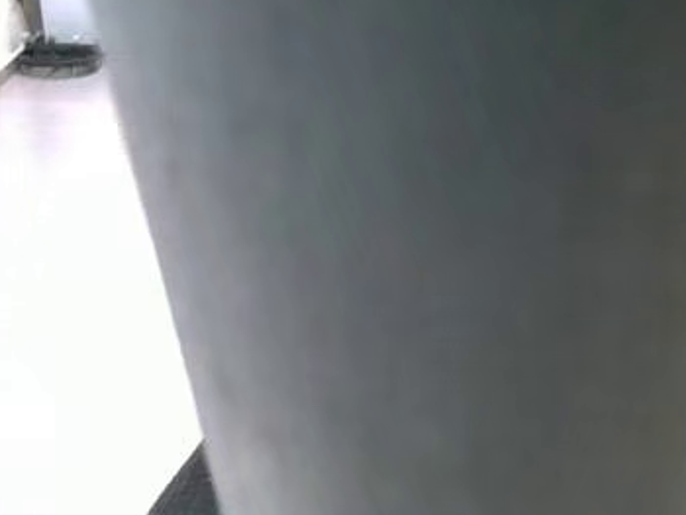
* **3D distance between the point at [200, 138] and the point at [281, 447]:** 2.5 cm
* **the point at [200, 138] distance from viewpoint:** 6.1 cm
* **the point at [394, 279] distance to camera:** 5.6 cm
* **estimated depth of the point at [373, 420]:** 6.0 cm
